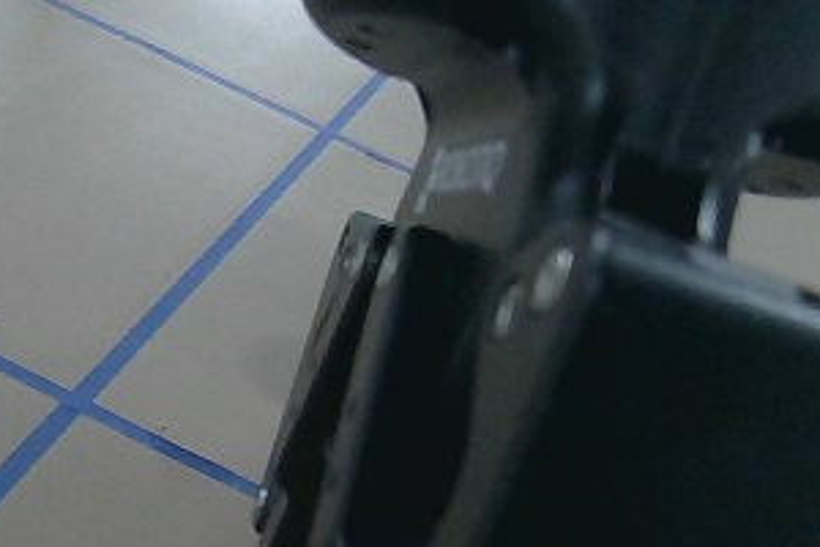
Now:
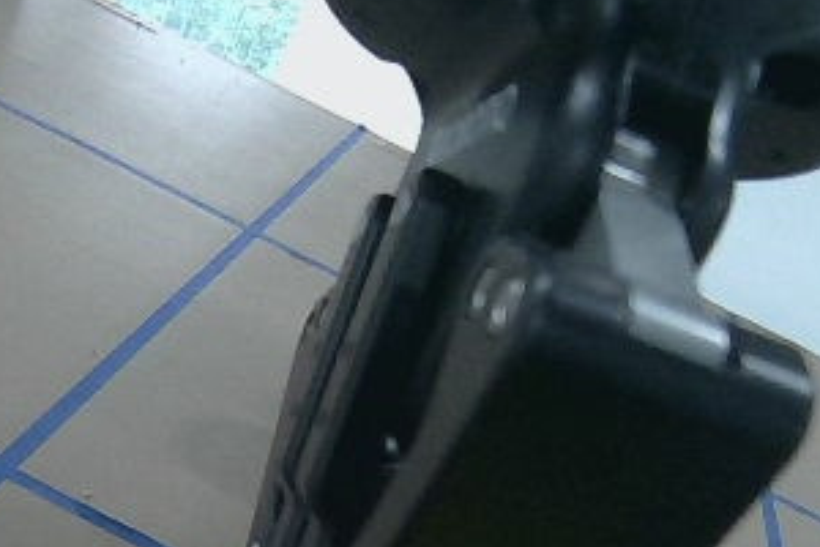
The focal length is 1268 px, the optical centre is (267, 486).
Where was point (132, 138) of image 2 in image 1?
[204, 37]
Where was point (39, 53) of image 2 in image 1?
out of view
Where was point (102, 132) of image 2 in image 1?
[173, 33]
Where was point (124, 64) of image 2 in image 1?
out of view
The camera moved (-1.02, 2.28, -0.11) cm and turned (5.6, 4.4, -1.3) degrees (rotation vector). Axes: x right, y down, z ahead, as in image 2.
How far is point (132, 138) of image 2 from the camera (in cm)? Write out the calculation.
Match in image 1: (204, 37)
Lens distortion: small
With the camera's turn undone = (204, 37) rotated by (-5.6, -4.4, 1.3) degrees = (118, 168)
Disparity in y = 168 − 138 = 30 px
Pixels from centre = 168 − 486 = -318 px
Depth = (focal length × move down − pixels from centre × move ahead) / disparity = (1268 × 2.28 − (-318) × (-0.11)) / 30 = (2891.04 − 34.98) / 30 = 2856.06 / 30 = 95.2 cm
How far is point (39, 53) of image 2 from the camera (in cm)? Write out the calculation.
Match in image 1: out of view, so can't triangulate
Depth by eye ≈ 101.1 cm
